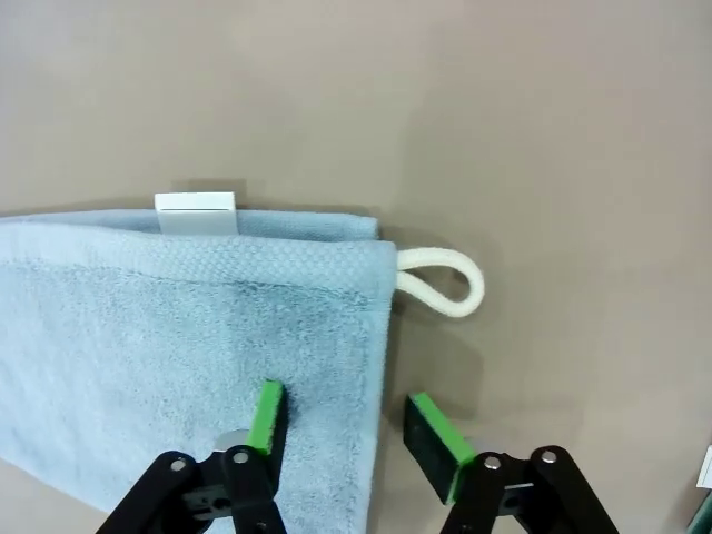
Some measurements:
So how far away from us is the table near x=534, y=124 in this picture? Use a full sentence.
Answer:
The table near x=534, y=124 appears at a camera distance of 4.3 in.
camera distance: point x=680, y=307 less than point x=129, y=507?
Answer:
nope
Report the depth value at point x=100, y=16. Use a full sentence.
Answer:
The distance from the camera to point x=100, y=16 comes out to 4.4 in.
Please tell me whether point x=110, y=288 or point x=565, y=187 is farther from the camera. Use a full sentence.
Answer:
From the camera's viewpoint, the farther of point x=110, y=288 and point x=565, y=187 is point x=110, y=288.
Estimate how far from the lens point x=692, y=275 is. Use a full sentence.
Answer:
The scene depth at point x=692, y=275 is 4.5 in.
